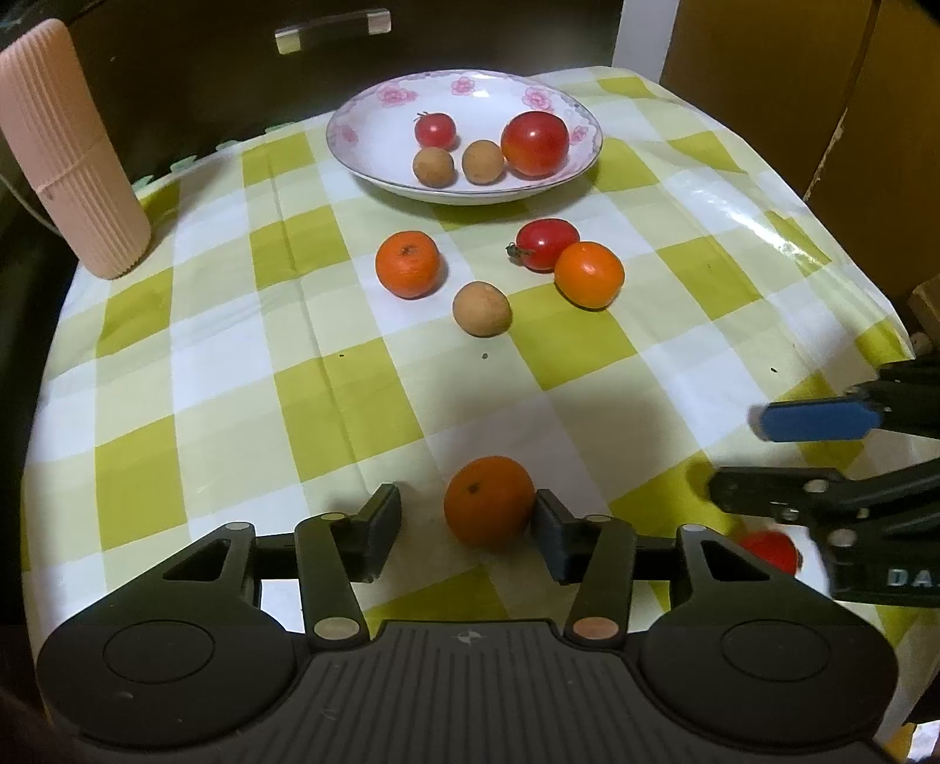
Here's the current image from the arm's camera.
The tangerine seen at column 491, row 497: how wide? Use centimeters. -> Approx. 3.1 centimeters
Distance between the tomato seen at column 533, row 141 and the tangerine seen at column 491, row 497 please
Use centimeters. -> Approx. 20.8 centimeters
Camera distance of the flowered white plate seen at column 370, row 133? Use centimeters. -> Approx. 27.2 centimeters
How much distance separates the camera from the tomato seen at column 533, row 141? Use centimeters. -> Approx. 22.9 centimeters
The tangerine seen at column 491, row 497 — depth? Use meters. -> Approx. 0.139 meters
